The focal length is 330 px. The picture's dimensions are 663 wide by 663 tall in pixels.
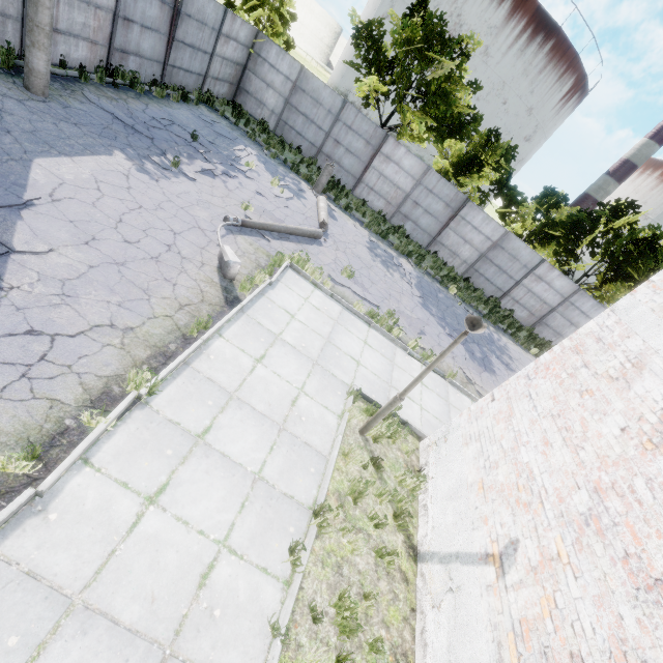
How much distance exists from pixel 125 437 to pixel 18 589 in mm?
1624

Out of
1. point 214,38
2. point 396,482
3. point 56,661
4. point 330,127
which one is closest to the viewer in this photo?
point 56,661

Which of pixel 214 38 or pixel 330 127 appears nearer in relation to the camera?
pixel 214 38

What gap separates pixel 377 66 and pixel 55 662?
24.6m

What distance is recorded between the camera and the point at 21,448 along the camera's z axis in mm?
3641

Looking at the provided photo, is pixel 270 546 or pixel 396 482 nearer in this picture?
pixel 270 546

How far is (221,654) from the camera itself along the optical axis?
11.2 ft

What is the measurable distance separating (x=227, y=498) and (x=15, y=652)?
2142 millimetres

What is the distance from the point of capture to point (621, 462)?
3.71 meters

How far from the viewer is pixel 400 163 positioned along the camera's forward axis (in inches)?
747

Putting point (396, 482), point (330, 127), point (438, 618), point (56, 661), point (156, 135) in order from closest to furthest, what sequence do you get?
point (56, 661) < point (438, 618) < point (396, 482) < point (156, 135) < point (330, 127)

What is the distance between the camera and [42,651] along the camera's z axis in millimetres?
2818

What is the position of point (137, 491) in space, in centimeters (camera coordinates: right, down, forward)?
(-232, 191, 396)

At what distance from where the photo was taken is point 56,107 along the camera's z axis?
8695 millimetres

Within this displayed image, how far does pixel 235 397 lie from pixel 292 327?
2612 mm

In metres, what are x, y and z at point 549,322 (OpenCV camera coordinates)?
(14.01, -0.57, 21.30)

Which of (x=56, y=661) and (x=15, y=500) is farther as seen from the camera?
(x=15, y=500)

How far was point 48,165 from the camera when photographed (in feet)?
23.0

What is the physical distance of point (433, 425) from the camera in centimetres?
831

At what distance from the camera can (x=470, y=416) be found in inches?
257

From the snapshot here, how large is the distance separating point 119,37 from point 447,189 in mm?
16021

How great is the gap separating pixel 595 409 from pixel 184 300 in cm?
690

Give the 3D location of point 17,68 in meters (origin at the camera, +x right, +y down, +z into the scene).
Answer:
(-8.45, -7.06, 8.91)
